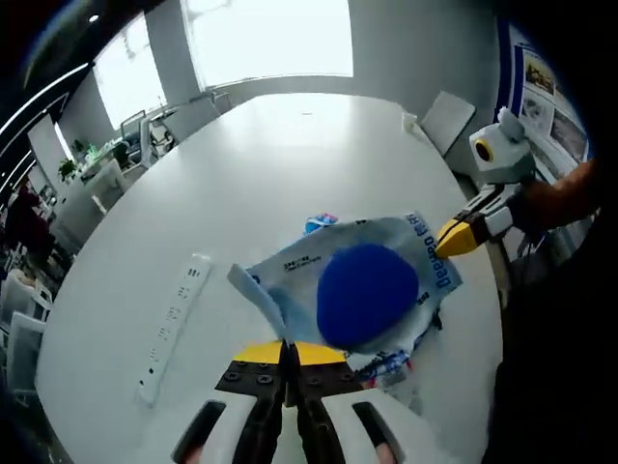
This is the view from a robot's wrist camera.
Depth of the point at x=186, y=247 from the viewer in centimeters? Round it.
40
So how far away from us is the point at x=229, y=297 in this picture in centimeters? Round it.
32
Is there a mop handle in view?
No.
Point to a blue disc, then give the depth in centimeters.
x=361, y=291, 16 centimeters
